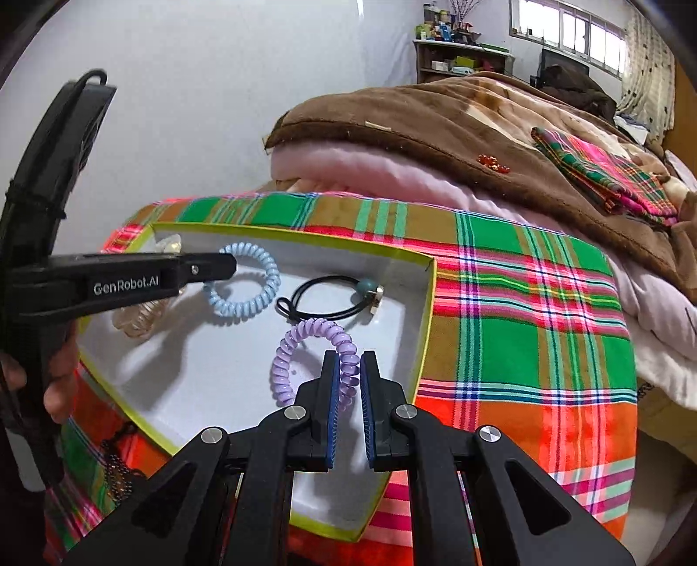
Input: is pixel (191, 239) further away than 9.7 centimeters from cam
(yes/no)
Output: Yes
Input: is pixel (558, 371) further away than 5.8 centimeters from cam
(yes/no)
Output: Yes
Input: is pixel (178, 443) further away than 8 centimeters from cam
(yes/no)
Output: Yes
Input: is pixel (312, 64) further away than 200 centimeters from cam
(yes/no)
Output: No
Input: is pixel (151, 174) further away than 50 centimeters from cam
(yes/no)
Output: Yes
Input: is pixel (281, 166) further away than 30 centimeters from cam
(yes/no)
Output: Yes
